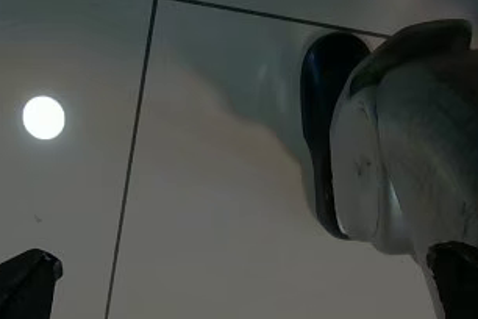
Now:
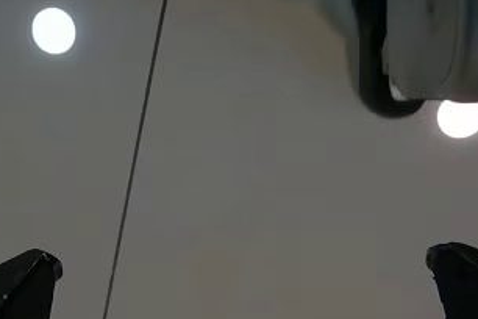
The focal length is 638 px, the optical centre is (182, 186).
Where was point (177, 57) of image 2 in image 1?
[147, 186]
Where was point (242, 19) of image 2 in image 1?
[206, 151]
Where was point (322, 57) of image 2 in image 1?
[281, 182]
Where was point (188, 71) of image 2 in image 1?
[158, 198]
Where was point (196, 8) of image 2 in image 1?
[162, 143]
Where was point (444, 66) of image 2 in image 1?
moved
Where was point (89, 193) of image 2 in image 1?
[70, 312]
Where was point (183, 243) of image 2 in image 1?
out of view
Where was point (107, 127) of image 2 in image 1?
[85, 251]
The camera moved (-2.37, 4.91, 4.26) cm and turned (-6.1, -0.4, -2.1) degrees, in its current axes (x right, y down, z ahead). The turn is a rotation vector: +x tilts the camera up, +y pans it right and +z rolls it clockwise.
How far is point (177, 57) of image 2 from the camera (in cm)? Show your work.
Match in image 1: (147, 186)
Lens distortion: small
Corrected for the turn = (147, 186) rotated by (6.1, 0.4, 2.1) degrees = (153, 117)
Disparity in y = 117 - 57 = 60 px
Pixels from centre = 117 - 186 = -69 px
Depth = (focal length * move down - pixels from centre * move ahead) / disparity = (638 * 4.91 - (-69) * 4.26) / 60 = (3132.58 - (-293.94)) / 60 = 3426.52 / 60 = 57.1 cm
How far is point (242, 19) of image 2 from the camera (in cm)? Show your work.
Match in image 1: (206, 151)
Lens distortion: small
Corrected for the turn = (206, 151) rotated by (6.1, 0.4, 2.1) degrees = (213, 83)
Disparity in y = 83 - 19 = 64 px
Pixels from centre = 83 - 186 = -103 px
Depth = (focal length * move down - pixels from centre * move ahead) / disparity = (638 * 4.91 - (-103) * 4.26) / 64 = (3132.58 - (-438.78)) / 64 = 3571.36 / 64 = 55.8 cm
